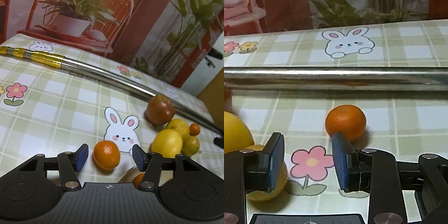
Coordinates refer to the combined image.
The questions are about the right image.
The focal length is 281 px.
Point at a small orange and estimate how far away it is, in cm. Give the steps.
Pixel: (345, 121)
Edge pixels: (326, 116), (365, 127)
Size in the image = √((365 - 326)² + (127 - 116)²) = 41 px
Real size ≈ 3.7 cm
Distance from the camera = focal length × real size / size in the image = 281 × 3.7 / 41 = 25.4 cm
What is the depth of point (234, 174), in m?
0.08
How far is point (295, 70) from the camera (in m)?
0.32
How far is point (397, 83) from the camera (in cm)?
28.5
